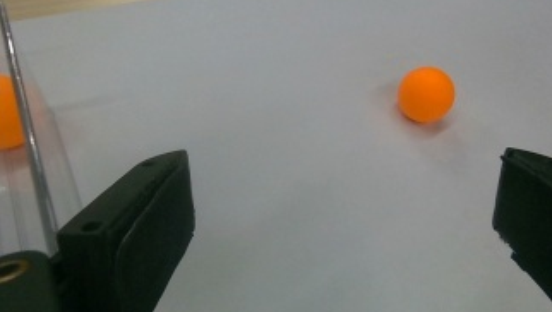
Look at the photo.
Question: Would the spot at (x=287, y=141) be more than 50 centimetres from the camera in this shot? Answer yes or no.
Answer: no

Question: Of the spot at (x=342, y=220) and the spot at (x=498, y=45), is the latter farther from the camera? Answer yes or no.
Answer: yes

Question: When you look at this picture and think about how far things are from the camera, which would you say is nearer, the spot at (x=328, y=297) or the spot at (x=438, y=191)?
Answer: the spot at (x=328, y=297)

